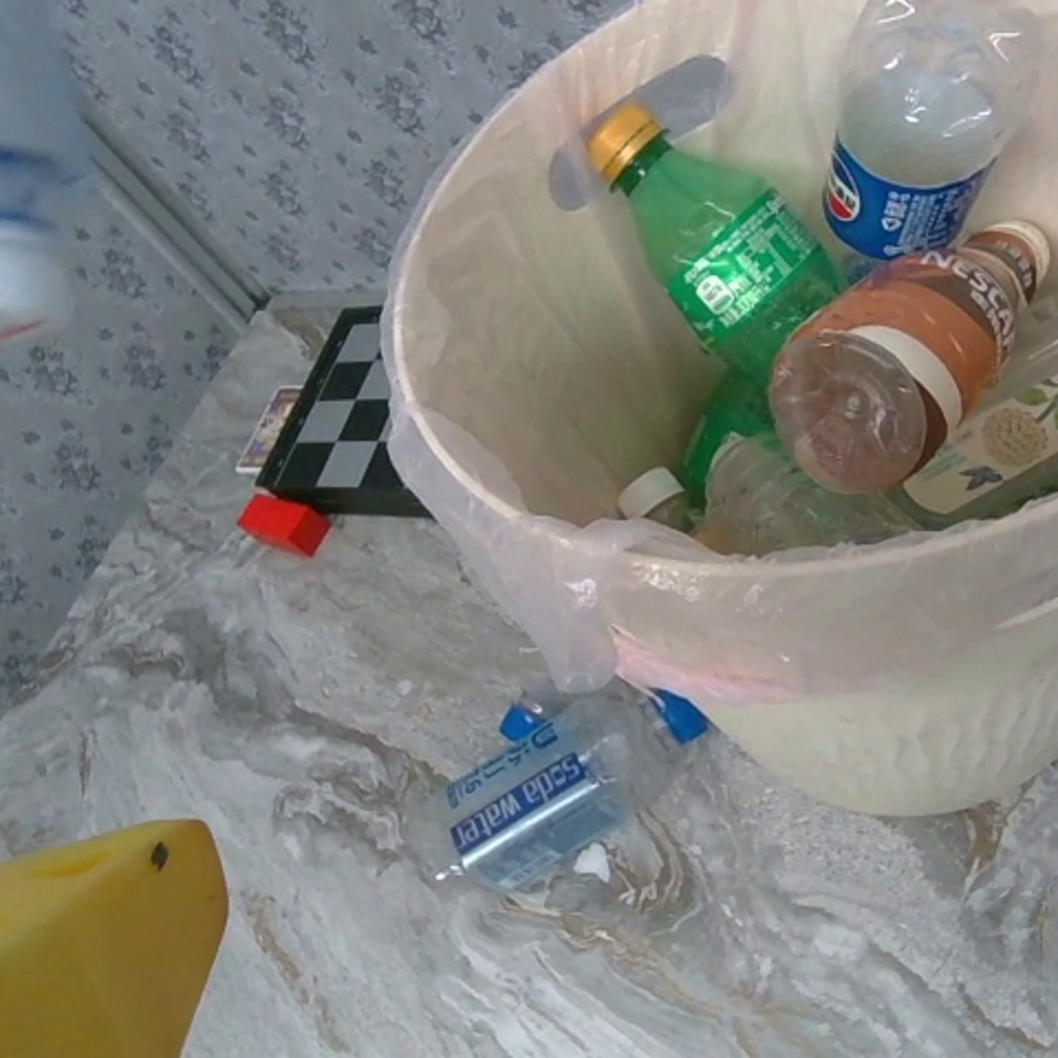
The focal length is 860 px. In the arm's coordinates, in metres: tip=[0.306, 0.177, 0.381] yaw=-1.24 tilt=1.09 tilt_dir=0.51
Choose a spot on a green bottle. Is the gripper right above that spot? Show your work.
Green bottle: pixel (732, 265)
Going straight down, the gripper lands: below the picture
Gap right in the picture ≈ 0.000 m
Gap up in the picture ≈ 0.243 m
Picture right, in the arm's axes = (cos(yaw), sin(yaw)) = (cos(-1.24), sin(-1.24)) = (0.325, -0.946)
Picture up, in the arm's axes = (-sin(yaw), cos(yaw)) = (0.946, 0.325)
Move = gap right · picture right + gap up · picture up = 0.000 · (0.325, -0.946) + 0.243 · (0.946, 0.325) = (0.230, 0.079) m
Target = tip + move = (0.306, 0.177) + (0.230, 0.079) = (0.536, 0.256) m
Distance to move = √(0.230² + 0.079²) = 0.243 m
Lined up (within 0.02 m)? 0.243 ≥ 0.02, so no
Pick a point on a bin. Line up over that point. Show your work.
Bin: pixel (986, 686)
Going straight down, the gripper lands: below the picture
Gap right in the picture ≈ 0.051 m
Gap up in the picture ≈ 0.082 m
Picture right, in the arm's axes = (cos(yaw), sin(yaw)) = (cos(-1.24), sin(-1.24)) = (0.325, -0.946)
Picture up, in the arm's axes = (-sin(yaw), cos(yaw)) = (0.946, 0.325)
Move = gap right · picture right + gap up · picture up = 0.051 · (0.325, -0.946) + 0.082 · (0.946, 0.325) = (0.094, -0.022) m
Target = tip + move = (0.306, 0.177) + (0.094, -0.022) = (0.400, 0.155) m
Distance to move = √(0.094² + (-0.022)²) = 0.097 m
Lined up before moving (within 0.02 m)? 0.097 ≥ 0.02, so no
